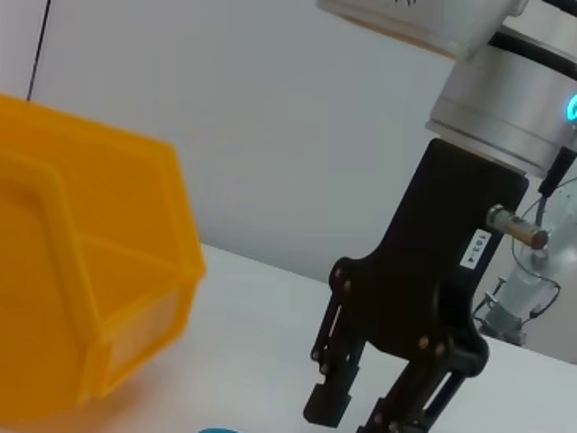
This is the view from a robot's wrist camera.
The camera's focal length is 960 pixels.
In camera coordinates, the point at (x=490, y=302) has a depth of 1.917 m.
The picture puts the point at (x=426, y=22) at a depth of 0.369 m.
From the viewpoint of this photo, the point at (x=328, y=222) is 0.810 m away.
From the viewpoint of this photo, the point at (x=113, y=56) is 0.818 m away.
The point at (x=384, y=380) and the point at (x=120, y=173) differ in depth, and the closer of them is the point at (x=120, y=173).
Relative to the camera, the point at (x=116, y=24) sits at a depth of 0.812 m.
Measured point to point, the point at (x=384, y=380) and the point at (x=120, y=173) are 0.215 m apart.
